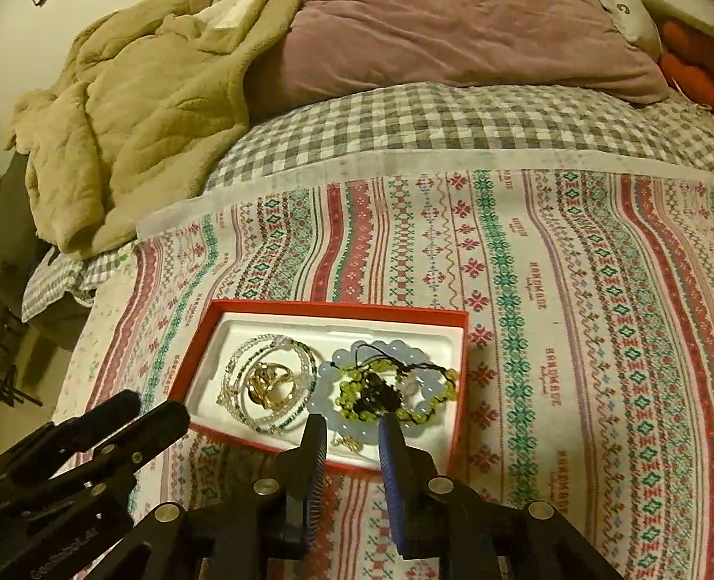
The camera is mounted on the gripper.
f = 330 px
Input: Depth of the spot at pixel (527, 257) from the viewer? [centimeters]
Output: 24.0 cm
Input: Depth reading at the spot at pixel (286, 91)? [centimeters]
Output: 49.9 cm
Input: From this vantage point, how far off is the spot at pixel (140, 449)? [centimeters]
Output: 10.5 cm
Input: How much farther into the scene does the spot at pixel (175, 263) lie than the spot at pixel (567, 414)? [centimeters]
Output: 22.8 cm
